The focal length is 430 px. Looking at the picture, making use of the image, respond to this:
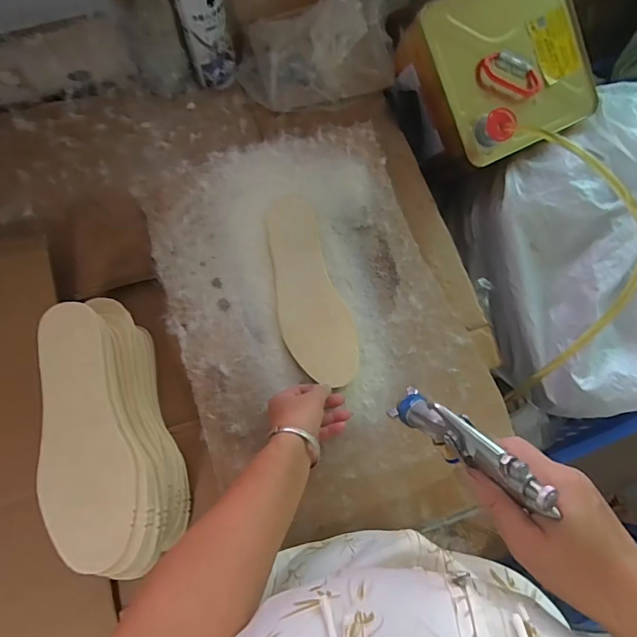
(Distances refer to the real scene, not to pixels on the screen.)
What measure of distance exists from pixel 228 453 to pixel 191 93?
0.566 meters

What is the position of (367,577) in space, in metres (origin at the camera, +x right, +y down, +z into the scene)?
(0.032, 0.167, 0.277)

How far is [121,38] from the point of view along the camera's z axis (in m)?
0.599

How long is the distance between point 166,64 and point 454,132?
44.0 centimetres

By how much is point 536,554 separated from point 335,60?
0.719 m

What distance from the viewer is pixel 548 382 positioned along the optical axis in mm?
628

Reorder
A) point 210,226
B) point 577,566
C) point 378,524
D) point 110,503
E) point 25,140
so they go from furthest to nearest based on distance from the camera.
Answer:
point 25,140 > point 210,226 > point 378,524 > point 110,503 > point 577,566

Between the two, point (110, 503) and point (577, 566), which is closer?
point (577, 566)

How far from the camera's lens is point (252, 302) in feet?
1.890

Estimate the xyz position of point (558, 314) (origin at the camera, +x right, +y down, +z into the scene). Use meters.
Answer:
(0.355, -0.006, 0.634)

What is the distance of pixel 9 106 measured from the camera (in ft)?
2.185

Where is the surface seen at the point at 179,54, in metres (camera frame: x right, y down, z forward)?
(-0.210, -0.399, 0.648)

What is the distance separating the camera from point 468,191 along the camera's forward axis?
31.39 inches

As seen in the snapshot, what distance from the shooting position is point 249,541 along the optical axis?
35.1 centimetres

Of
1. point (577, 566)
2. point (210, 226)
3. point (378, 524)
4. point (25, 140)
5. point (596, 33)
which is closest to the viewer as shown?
point (577, 566)

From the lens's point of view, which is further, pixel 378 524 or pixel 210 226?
pixel 210 226

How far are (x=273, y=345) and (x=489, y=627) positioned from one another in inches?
15.31

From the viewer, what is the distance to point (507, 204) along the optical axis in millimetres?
633

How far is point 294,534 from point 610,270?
545 mm

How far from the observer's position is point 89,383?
0.456 meters

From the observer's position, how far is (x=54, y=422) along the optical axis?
1.457 feet

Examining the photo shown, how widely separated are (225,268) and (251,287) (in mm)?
45
